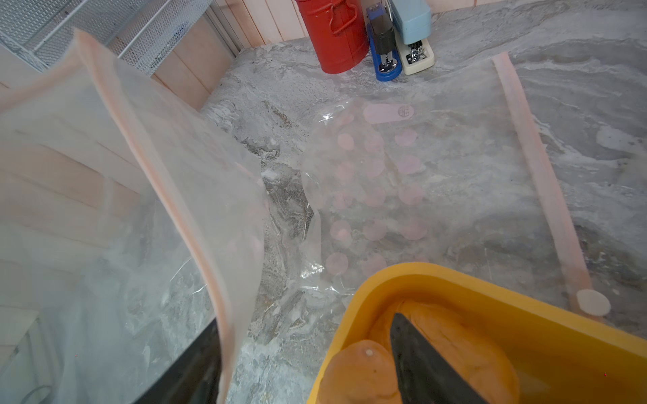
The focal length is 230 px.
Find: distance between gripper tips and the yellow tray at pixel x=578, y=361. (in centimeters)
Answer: approx 17.1 cm
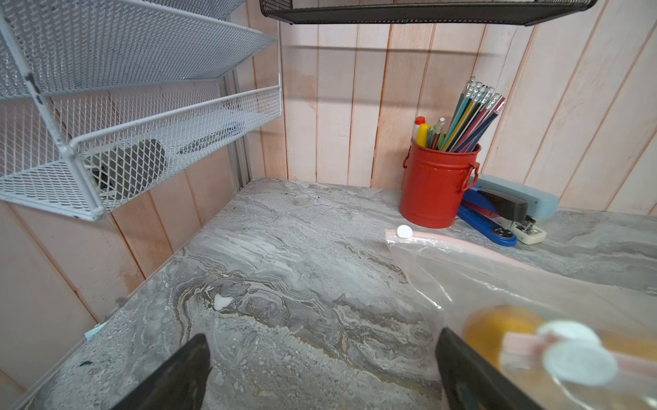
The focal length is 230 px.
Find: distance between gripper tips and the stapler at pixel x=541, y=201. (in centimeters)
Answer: approx 36.1 cm
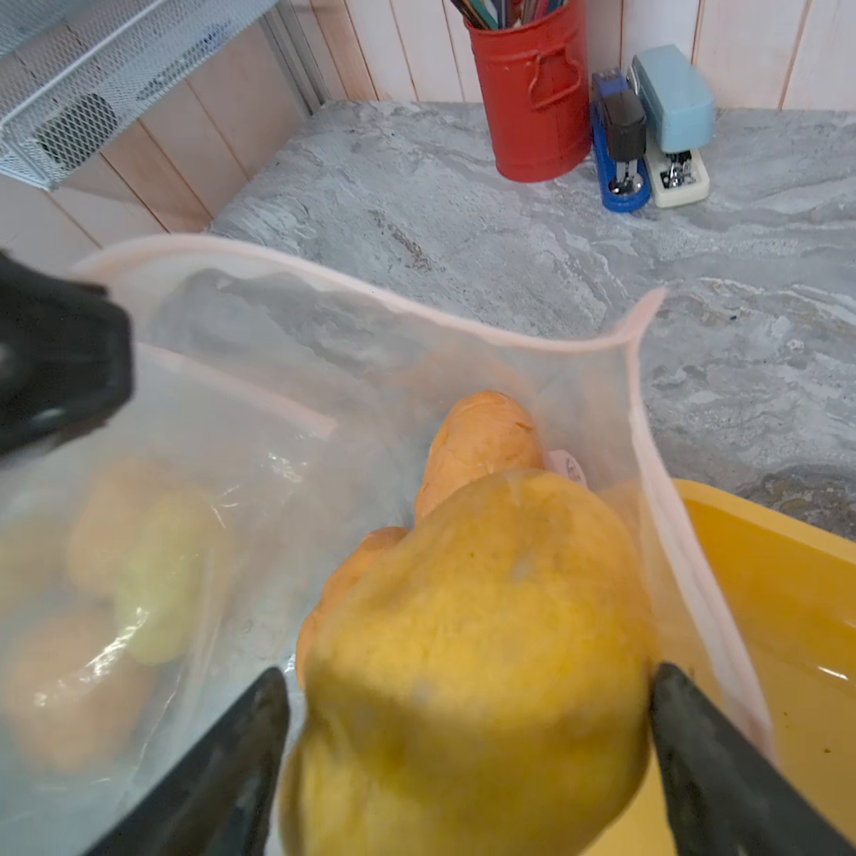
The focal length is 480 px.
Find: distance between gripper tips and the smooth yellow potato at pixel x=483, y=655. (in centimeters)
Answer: approx 1.8 cm
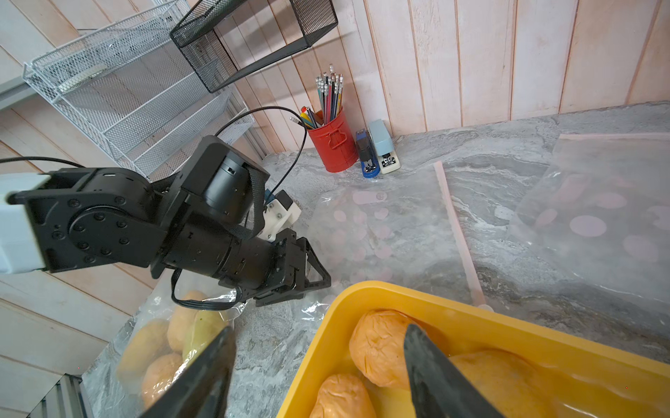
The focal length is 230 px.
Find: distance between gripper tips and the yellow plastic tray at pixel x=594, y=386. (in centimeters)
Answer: approx 23.7 cm
